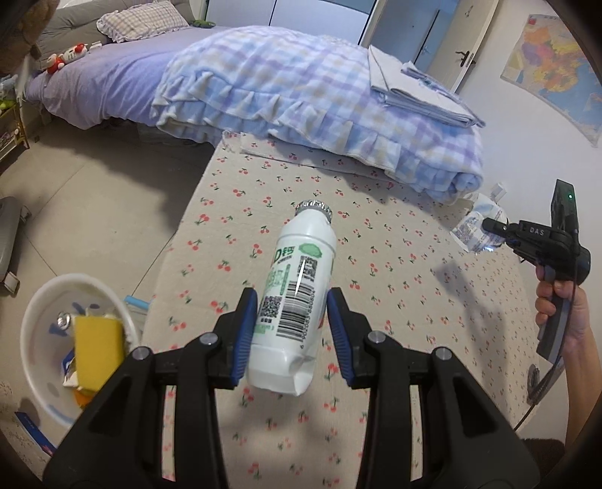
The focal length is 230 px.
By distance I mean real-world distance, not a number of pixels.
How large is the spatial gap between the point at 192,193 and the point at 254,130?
0.398 m

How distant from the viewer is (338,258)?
11.16 inches

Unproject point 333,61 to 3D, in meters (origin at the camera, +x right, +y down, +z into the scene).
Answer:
(0.078, -0.332, 0.340)

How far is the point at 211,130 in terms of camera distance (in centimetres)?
44.6

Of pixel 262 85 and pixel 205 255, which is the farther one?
pixel 262 85

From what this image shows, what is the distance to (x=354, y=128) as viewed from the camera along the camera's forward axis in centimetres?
33.4

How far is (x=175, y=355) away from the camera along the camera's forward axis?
0.226 ft

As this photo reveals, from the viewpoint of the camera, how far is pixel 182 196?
666 mm

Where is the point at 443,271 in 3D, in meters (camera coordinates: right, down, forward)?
(0.251, 0.057, 0.323)

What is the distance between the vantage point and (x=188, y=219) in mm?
259

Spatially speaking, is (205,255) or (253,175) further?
(253,175)

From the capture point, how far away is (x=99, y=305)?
0.212m

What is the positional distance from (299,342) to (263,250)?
0.178 metres

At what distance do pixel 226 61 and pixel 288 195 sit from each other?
28.8 centimetres

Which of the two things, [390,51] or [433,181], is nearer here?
[433,181]

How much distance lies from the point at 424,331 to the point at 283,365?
0.828 feet

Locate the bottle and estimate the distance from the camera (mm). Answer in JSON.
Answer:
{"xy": [295, 297], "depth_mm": 98}

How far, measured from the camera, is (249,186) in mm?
316
